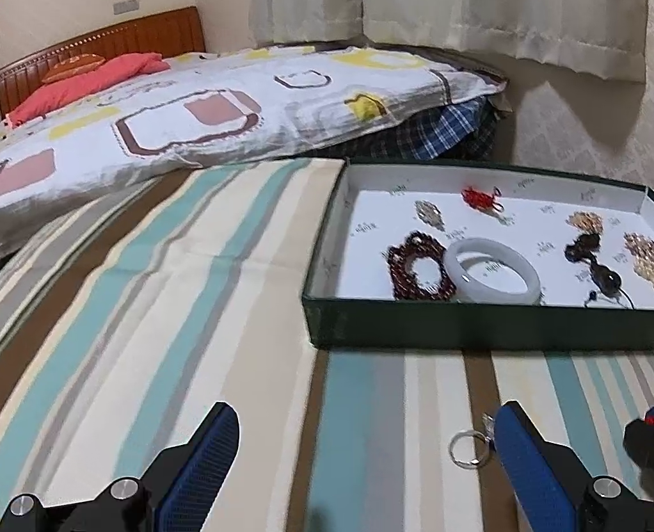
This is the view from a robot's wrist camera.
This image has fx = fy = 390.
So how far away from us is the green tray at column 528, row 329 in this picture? 18.9 centimetres.
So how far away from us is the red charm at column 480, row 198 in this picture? 33.7 centimetres.
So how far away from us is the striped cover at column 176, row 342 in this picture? 23.1 centimetres.
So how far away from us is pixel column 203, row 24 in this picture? 221.7 centimetres.
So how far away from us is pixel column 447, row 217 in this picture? 33.1 centimetres.
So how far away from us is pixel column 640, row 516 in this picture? 4.8 centimetres.
